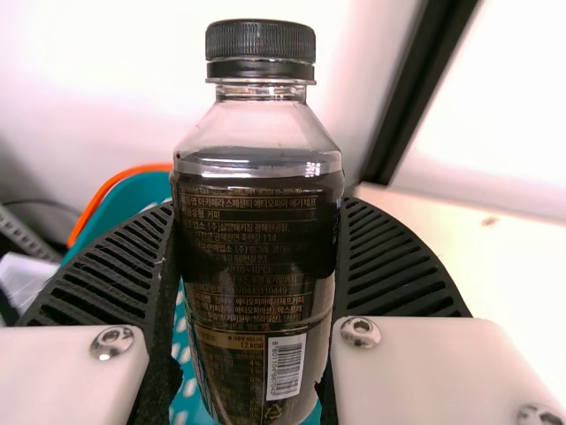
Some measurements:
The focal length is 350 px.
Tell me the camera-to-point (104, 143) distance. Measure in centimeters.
I'd say 61.4 centimetres.
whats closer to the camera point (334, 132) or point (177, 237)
Point (177, 237), it seems.
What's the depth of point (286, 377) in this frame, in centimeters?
11.6 centimetres or so.
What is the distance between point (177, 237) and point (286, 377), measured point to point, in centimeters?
6.0 centimetres
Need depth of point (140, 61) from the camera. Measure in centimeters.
It's about 45.9 centimetres away.
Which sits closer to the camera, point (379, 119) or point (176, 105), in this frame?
Point (379, 119) is nearer the lens.
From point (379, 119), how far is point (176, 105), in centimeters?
Straight line: 29.3 centimetres.
